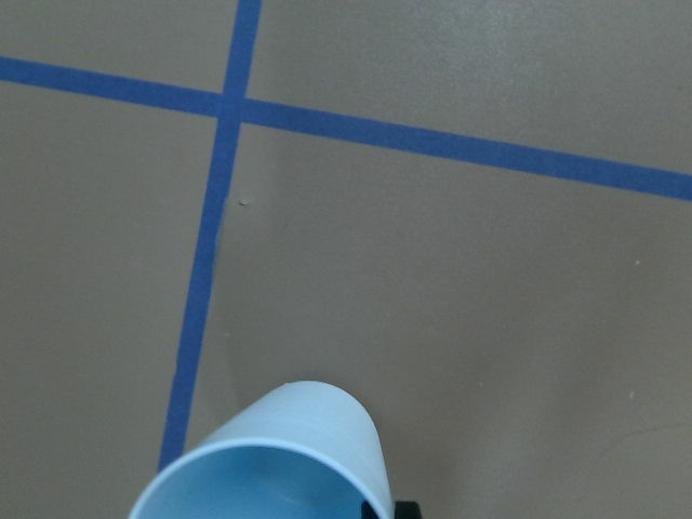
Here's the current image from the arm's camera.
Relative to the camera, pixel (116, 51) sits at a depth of 21.2 centimeters.
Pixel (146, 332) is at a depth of 21.6 centimeters.
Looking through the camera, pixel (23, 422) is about 22.2 centimeters away.
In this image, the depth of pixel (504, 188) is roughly 20.3 centimeters.
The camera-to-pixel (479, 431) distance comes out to 20.8 centimeters.
